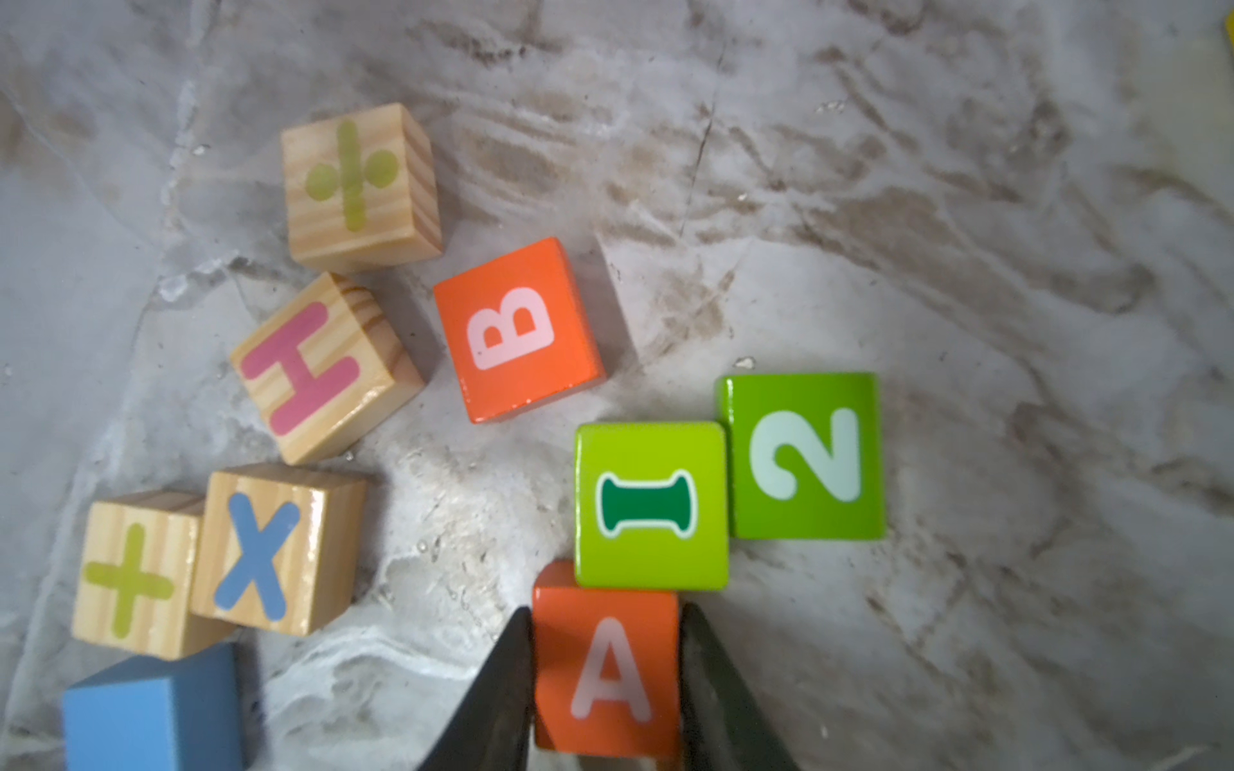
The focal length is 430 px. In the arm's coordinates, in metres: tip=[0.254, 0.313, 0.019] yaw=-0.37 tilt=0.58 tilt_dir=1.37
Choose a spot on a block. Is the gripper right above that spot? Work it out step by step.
Block: pixel (605, 673)
Going straight down, the gripper lands at: (610, 628)
Error right in the image ≈ 0.000 m
Error up in the image ≈ -0.003 m
Image right, in the arm's axes = (cos(yaw), sin(yaw)) = (cos(-0.37), sin(-0.37)) = (0.932, -0.362)
Image up, in the arm's axes = (-sin(yaw), cos(yaw)) = (0.362, 0.932)
Move = error right × image right + error up × image up = 0.000 × (0.932, -0.362) + (-0.003) × (0.362, 0.932) = (-0.001, -0.003) m
New position = tip + move = (0.254, 0.313) + (-0.001, -0.003) = (0.253, 0.310) m
Length of the move = √((-0.001)² + (-0.003)²) = 0.003 m
Lined up (within 0.02 m)? 0.003 < 0.02, so yes
